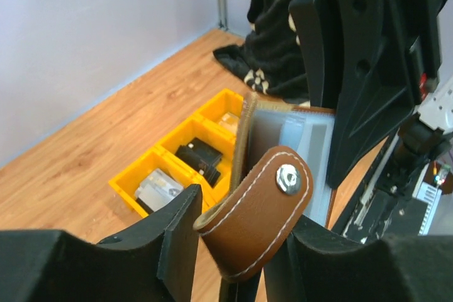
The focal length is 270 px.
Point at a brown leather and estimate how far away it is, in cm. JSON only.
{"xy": [245, 226], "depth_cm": 7.9}
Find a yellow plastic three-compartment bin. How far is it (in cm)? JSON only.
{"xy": [201, 126], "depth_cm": 62.4}
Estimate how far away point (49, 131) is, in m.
0.727
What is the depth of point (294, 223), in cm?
8.3
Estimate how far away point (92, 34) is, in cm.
70.1
